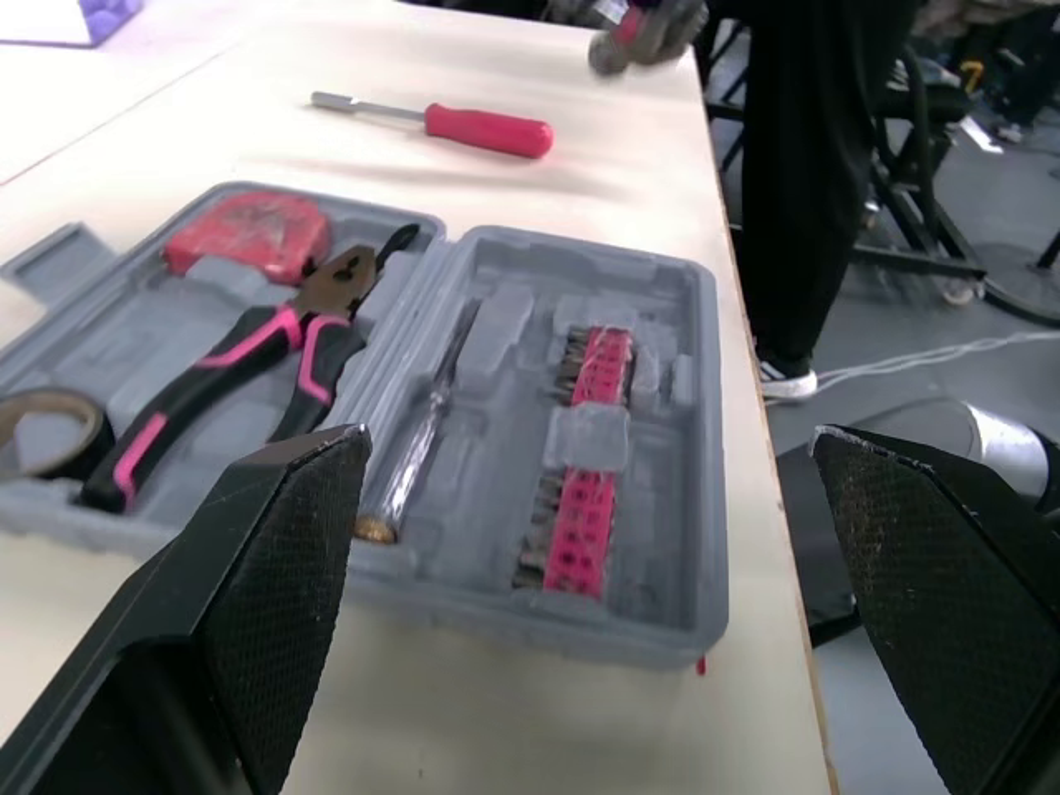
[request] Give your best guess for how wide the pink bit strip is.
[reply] Roughly 17 mm.
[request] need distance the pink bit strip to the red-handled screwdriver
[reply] 318 mm or so.
